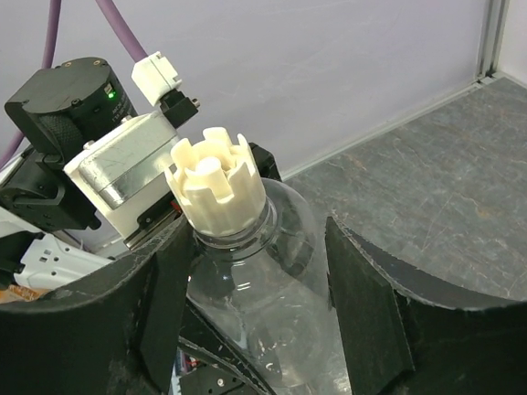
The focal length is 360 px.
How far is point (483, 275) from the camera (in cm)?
52.6
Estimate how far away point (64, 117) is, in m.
0.202
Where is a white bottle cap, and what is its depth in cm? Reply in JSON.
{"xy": [216, 185], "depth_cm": 11.7}
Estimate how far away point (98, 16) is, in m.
0.529
